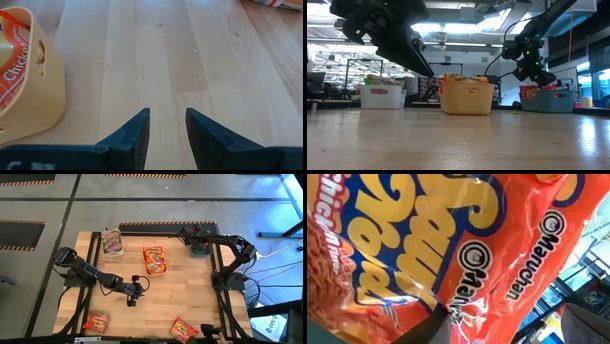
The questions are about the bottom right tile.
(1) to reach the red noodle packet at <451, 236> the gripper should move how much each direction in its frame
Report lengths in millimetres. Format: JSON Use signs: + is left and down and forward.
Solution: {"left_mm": 19, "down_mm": -35, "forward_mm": 3}
